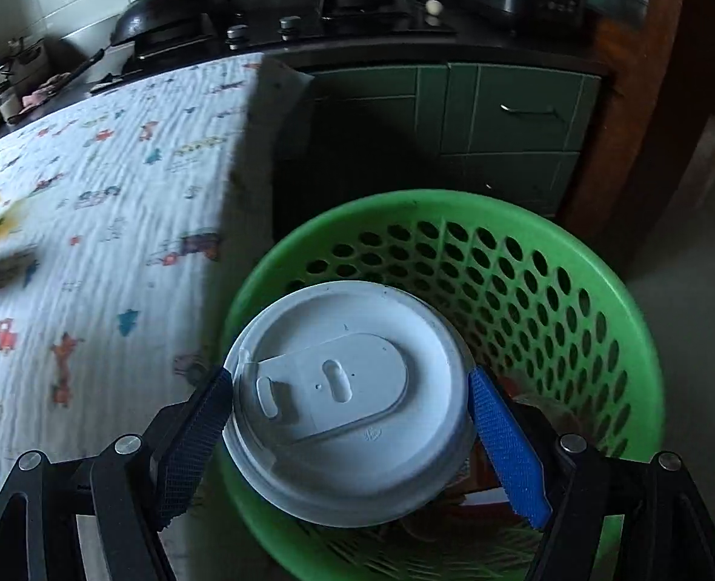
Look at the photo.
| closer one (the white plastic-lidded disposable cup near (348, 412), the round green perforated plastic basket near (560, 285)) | The white plastic-lidded disposable cup |
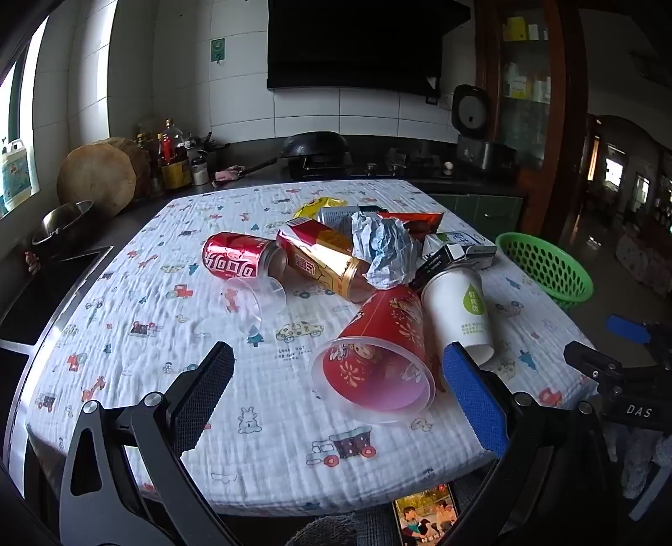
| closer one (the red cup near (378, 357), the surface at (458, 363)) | The surface at (458, 363) |
